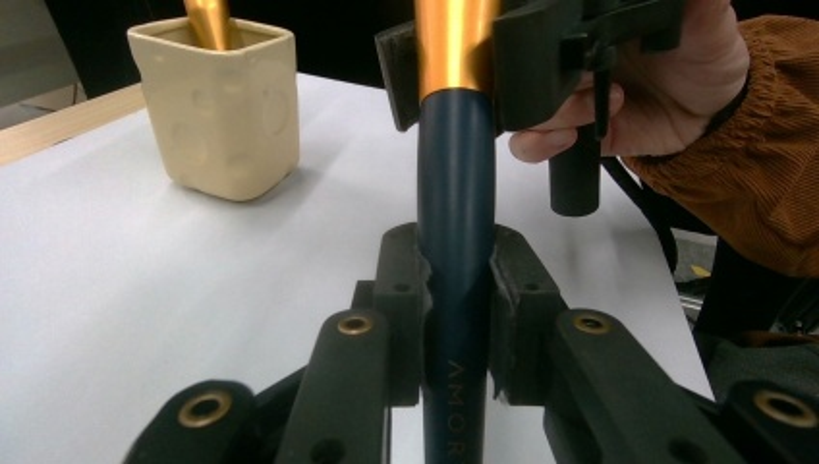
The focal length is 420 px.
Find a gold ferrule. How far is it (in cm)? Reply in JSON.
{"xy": [203, 24], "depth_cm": 28.6}
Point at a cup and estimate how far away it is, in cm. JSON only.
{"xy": [221, 93], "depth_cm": 25.2}
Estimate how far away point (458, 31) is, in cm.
8.2
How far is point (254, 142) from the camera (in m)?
0.280
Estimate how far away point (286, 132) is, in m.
0.313
